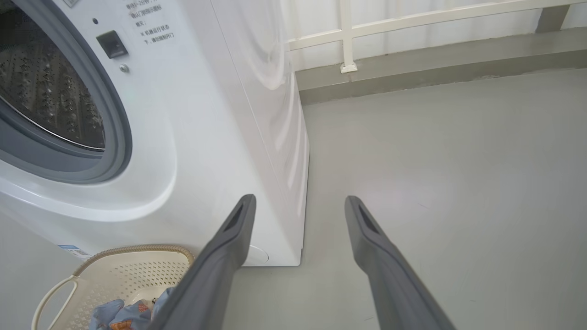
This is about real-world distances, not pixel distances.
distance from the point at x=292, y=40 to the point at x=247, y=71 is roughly 79.0 centimeters
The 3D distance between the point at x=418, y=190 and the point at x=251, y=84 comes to 47.0 centimeters.
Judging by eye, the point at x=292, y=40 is 94.4 centimeters from the camera.
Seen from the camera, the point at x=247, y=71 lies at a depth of 27.4 centimeters.
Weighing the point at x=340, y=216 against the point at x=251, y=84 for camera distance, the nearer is the point at x=251, y=84.
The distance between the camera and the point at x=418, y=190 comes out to 54.5 centimeters.
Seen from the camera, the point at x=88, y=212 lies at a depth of 39.4 centimeters.
